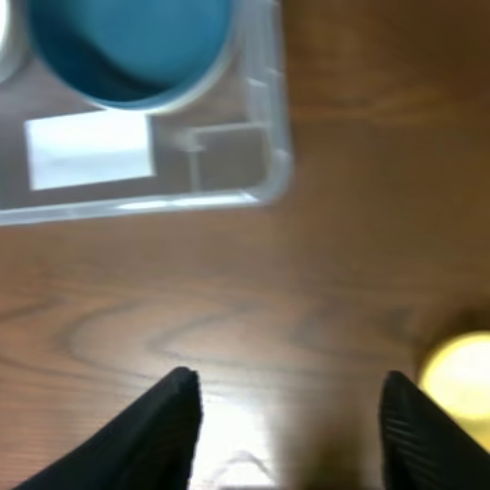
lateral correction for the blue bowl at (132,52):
Left
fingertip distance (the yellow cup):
40.4 cm
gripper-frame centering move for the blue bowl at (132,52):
Left: 13.8 cm; up: 6.3 cm
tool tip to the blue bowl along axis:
35.5 cm
